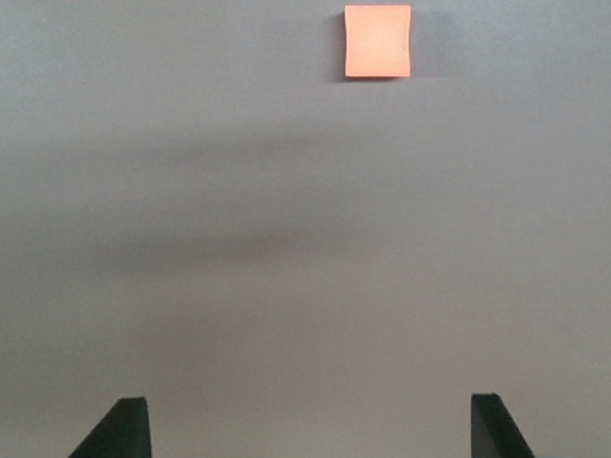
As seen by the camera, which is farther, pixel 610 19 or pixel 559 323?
pixel 559 323

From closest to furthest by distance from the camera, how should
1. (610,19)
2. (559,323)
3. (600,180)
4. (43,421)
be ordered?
(610,19) < (600,180) < (559,323) < (43,421)

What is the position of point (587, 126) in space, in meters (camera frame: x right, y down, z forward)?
(0.291, -0.105, 0.537)

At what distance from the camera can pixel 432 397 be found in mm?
643

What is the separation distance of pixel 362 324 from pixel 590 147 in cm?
31.1

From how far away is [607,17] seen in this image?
19.89 inches

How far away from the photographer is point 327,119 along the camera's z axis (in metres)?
0.561

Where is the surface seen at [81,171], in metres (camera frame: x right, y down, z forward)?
(-0.239, -0.062, 0.601)

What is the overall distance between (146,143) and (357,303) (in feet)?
0.937

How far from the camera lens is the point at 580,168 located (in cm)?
55.0

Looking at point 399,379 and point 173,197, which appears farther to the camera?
point 399,379

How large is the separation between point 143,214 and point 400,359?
33.2 cm

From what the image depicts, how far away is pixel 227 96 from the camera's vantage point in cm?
56.4

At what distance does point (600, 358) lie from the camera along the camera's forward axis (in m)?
0.609

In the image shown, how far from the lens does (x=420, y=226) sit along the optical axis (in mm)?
585

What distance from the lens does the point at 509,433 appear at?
0.408 ft

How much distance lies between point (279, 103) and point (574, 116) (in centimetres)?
30.4

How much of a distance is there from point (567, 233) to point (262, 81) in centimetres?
36.3

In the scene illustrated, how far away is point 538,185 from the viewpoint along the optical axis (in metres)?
0.560

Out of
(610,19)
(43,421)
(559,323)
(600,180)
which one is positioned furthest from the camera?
(43,421)

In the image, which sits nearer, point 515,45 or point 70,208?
point 515,45

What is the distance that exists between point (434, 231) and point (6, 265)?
0.480 metres

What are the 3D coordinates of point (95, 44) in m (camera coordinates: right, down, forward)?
(-0.212, -0.187, 0.560)
